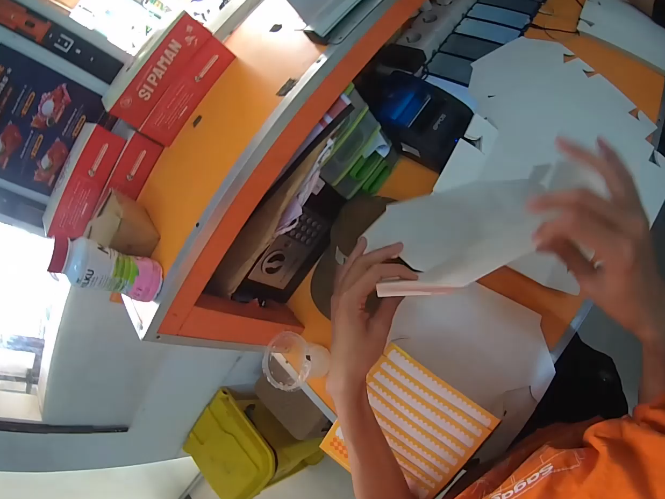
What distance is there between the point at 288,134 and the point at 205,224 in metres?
0.136

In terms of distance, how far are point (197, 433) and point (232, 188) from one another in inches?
45.84

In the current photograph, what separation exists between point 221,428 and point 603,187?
4.096 ft

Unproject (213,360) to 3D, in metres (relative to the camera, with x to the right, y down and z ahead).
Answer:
(-0.405, 0.371, 1.025)

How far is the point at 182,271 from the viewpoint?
1.153 ft

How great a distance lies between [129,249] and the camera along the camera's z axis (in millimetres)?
342

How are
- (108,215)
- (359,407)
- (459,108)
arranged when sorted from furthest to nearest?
1. (459,108)
2. (108,215)
3. (359,407)

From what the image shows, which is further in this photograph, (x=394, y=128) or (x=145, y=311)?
(x=394, y=128)

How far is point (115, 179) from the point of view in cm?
40.7

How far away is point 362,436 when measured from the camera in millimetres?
288

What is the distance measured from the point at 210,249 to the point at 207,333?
13.8 centimetres

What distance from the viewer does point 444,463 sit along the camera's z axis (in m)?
0.315

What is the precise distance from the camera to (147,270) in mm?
332

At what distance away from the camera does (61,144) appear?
391 millimetres

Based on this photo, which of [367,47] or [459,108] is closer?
[367,47]

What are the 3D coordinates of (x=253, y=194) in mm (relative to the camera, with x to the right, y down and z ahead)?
(-91, -64, 369)

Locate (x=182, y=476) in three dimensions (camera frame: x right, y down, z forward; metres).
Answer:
(-0.971, 1.437, 1.577)

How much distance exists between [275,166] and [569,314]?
0.454 metres

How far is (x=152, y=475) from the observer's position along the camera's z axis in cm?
149.2

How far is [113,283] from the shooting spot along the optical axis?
29.6 centimetres

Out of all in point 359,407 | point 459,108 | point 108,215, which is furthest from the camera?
point 459,108

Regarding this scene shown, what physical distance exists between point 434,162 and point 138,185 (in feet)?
1.580
